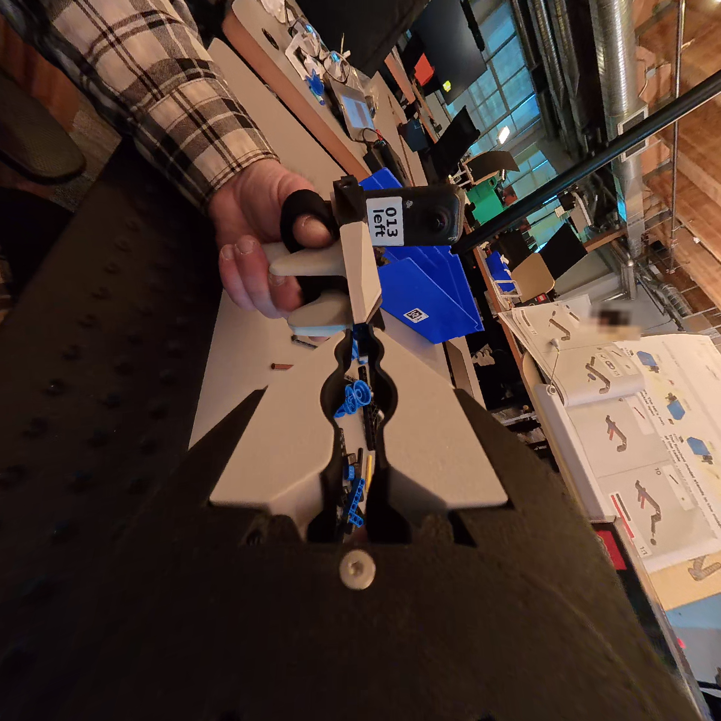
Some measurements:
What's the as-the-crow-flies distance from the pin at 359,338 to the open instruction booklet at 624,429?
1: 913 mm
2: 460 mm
2
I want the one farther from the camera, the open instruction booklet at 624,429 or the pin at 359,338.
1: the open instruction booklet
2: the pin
1
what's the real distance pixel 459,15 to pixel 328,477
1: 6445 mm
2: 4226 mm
1
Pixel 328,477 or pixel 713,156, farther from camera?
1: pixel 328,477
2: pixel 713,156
2
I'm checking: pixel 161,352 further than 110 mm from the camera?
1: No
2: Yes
2
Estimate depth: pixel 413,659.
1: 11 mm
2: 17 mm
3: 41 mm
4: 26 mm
3
